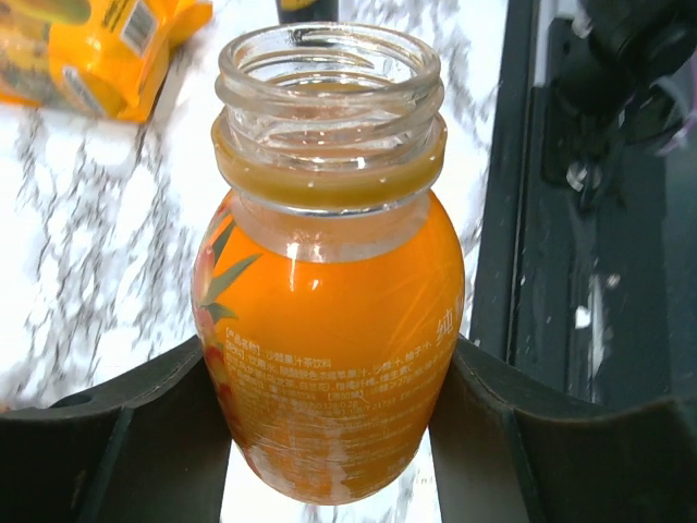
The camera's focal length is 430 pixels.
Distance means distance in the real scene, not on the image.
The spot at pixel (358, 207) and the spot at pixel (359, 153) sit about 8 mm from each other.
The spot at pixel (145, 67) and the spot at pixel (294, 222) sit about 350 mm from each other.
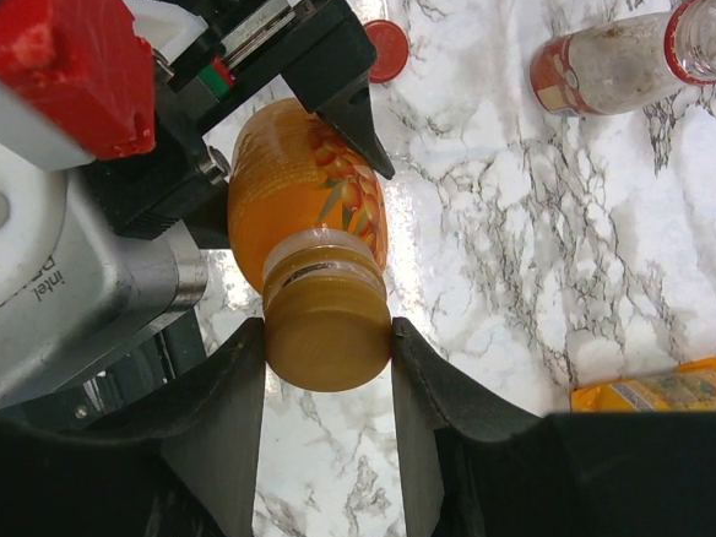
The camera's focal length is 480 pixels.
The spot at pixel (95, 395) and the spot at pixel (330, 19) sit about 395 mm from each other.
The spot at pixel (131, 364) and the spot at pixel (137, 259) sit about 368 mm from each other.
